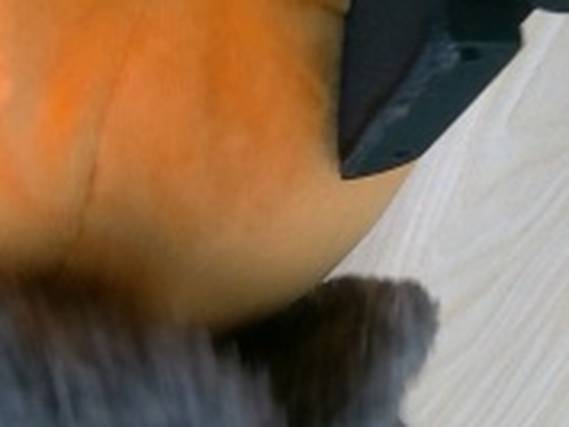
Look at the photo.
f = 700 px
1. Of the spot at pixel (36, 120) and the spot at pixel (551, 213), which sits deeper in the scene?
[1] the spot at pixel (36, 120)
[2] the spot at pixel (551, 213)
2
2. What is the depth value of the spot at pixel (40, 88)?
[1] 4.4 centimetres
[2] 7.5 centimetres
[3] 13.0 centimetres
2
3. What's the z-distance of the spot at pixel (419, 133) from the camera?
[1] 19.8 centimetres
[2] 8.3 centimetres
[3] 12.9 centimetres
2
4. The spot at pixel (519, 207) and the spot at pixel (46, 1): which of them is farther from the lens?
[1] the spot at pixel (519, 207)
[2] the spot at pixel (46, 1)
1
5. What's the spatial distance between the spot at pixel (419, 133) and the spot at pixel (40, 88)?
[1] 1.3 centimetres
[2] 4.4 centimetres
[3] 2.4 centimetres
2
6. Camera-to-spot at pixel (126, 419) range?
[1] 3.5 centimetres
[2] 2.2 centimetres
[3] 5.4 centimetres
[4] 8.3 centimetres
4
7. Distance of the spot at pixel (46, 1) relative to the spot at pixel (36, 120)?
1.4 centimetres
